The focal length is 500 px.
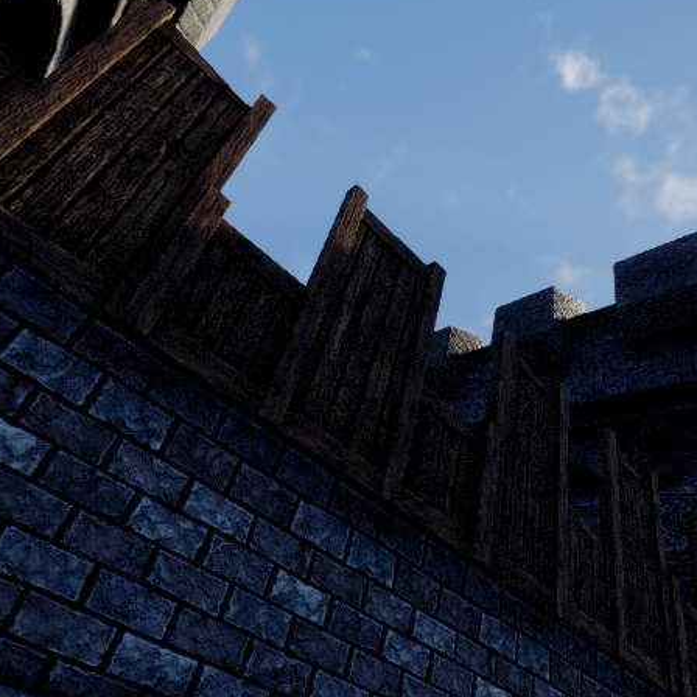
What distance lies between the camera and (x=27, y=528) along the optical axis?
2138mm

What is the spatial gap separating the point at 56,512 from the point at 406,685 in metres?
2.47

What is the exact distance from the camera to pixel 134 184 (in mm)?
2717

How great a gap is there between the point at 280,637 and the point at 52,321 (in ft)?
7.00

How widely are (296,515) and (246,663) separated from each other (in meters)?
0.81

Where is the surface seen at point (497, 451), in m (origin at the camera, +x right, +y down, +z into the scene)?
(1.18, 0.83, 4.23)

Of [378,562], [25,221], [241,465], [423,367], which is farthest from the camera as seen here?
[423,367]

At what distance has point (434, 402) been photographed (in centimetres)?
396

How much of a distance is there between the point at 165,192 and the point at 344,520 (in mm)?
2385

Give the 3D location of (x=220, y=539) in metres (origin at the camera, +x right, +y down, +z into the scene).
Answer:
(-0.72, 1.05, 2.75)

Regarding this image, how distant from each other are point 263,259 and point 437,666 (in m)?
2.99

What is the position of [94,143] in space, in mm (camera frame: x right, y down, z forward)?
(-1430, -1150, 2611)

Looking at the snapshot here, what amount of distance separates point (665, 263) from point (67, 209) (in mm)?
9519

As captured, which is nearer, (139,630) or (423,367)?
(139,630)

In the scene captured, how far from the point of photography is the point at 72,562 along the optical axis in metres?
2.23

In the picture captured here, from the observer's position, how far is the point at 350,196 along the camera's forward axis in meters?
3.98

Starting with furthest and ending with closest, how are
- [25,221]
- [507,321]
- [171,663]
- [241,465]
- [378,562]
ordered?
[507,321] > [378,562] > [241,465] > [171,663] > [25,221]

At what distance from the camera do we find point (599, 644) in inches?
179

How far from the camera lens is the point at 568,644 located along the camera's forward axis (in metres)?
4.64

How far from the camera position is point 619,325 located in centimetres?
959

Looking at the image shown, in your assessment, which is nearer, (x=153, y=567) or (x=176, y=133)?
(x=153, y=567)

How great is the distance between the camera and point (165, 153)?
293 cm

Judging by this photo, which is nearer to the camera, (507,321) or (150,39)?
(150,39)
